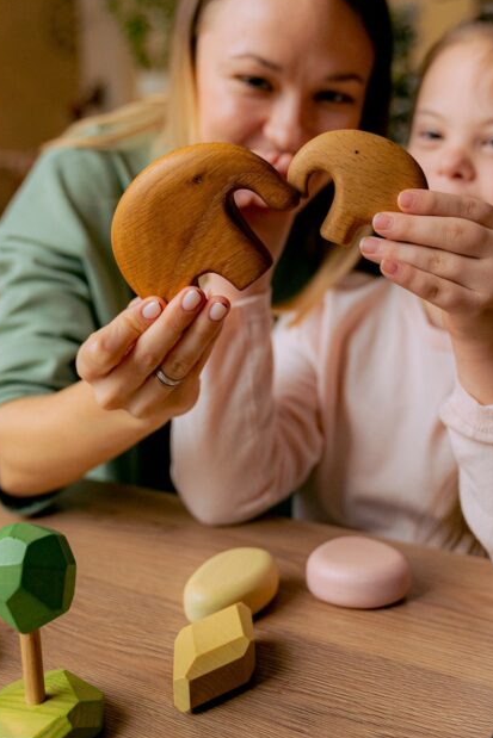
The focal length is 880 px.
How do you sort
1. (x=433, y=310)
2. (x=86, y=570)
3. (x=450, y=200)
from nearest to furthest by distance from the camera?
(x=450, y=200), (x=86, y=570), (x=433, y=310)

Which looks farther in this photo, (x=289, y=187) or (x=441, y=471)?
(x=441, y=471)

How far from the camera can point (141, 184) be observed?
1.68 ft

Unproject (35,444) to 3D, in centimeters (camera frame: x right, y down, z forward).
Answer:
(-17, 6, 71)

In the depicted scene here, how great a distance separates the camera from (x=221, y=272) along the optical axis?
546 mm

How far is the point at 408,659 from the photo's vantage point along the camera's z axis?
1.76 feet

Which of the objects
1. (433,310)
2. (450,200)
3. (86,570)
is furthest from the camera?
(433,310)

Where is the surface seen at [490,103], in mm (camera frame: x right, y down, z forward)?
(206, -225, 722)

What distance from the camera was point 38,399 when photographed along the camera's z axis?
2.38 feet

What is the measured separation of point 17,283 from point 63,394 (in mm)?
197

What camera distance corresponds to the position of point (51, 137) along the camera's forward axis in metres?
7.24

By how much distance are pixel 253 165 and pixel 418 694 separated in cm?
32

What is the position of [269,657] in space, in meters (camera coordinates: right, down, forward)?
(0.01, 0.18, 0.55)

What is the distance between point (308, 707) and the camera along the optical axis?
19.5 inches

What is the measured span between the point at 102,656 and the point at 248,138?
1.45 ft

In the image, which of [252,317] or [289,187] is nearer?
[289,187]

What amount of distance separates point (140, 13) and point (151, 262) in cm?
355

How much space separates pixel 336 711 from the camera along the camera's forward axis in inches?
19.3

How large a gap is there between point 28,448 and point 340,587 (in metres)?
0.28

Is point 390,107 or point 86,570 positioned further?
point 390,107

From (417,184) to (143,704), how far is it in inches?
13.2

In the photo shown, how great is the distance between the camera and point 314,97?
28.8 inches

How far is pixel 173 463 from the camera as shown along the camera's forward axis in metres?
0.76
